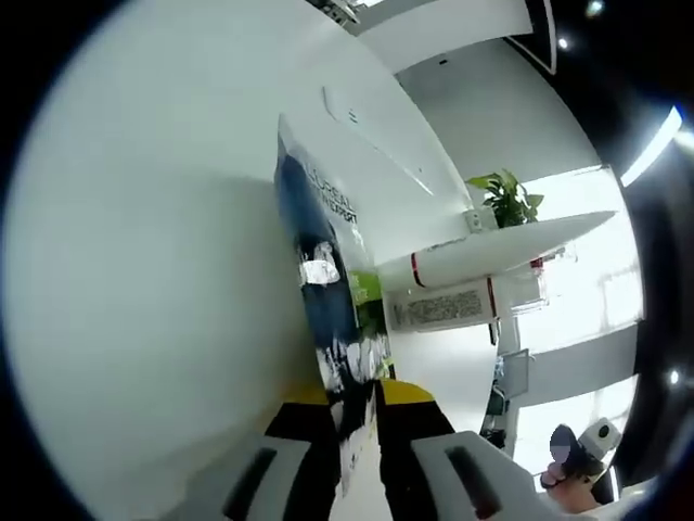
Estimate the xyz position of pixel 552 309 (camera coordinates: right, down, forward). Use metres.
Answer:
(1.924, 0.343, 1.625)

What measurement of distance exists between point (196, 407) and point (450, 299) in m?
0.150

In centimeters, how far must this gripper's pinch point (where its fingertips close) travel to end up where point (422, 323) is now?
6.0

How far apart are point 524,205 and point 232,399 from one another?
1034mm

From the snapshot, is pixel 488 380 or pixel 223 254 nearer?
pixel 223 254

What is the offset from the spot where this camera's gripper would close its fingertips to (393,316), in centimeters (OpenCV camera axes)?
(2.9, -2.0, 4.3)

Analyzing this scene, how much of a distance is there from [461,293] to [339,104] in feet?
0.740

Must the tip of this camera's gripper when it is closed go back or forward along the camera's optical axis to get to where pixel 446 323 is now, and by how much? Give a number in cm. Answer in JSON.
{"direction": "forward", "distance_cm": 2.0}

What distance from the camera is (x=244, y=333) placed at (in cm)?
8.7

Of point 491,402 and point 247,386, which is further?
point 491,402

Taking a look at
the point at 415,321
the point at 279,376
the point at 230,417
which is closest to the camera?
the point at 230,417

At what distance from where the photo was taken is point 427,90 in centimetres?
211.3

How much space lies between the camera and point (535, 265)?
0.384 ft

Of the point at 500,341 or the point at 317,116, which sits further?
the point at 500,341

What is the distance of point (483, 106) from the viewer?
1795 mm

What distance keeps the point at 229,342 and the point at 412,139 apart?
0.506 metres

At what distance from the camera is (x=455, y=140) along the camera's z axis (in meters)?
2.058

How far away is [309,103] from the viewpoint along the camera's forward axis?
0.157 m

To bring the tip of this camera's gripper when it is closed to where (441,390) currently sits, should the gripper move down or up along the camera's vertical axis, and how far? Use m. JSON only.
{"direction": "down", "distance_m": 0.090}

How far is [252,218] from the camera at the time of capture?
3.96 inches

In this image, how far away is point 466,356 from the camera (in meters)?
0.371

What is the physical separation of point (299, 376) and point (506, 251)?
0.135 m

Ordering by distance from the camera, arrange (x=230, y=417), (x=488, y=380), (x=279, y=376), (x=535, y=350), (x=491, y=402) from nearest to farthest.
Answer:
(x=230, y=417)
(x=279, y=376)
(x=488, y=380)
(x=491, y=402)
(x=535, y=350)

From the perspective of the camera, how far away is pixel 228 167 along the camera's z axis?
0.092 meters

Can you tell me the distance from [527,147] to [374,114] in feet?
8.117

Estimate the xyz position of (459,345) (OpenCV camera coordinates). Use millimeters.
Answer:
(167, 115, 336)

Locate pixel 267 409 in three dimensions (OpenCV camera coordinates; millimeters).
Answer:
(-40, 60, 84)
